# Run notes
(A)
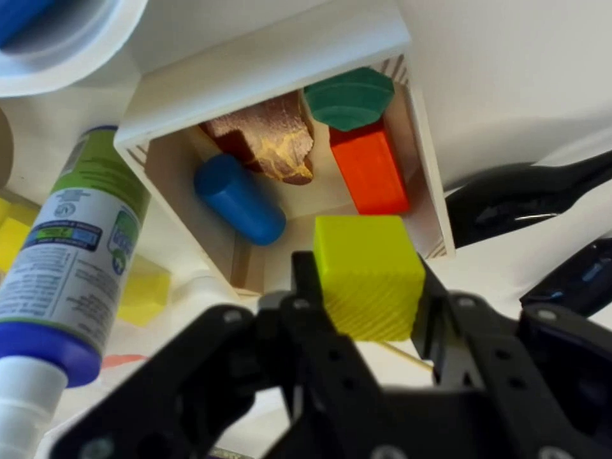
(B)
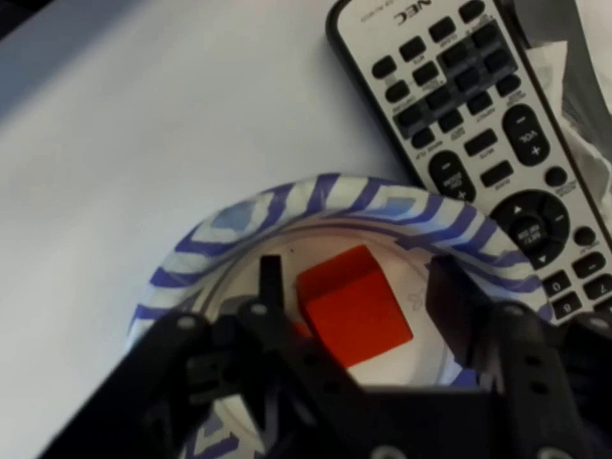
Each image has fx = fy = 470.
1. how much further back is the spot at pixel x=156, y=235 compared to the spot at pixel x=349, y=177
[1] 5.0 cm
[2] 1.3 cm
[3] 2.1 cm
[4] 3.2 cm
4
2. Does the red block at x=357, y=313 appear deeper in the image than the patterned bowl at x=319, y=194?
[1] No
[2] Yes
2
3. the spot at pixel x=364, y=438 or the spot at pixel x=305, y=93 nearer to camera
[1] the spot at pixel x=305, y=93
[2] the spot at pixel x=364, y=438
2
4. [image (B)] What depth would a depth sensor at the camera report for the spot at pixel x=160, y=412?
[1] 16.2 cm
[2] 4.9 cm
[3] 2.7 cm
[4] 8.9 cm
4
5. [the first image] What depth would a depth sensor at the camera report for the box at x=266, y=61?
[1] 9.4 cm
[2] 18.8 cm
2
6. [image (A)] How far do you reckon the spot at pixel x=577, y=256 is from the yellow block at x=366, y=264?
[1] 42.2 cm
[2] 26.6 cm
2
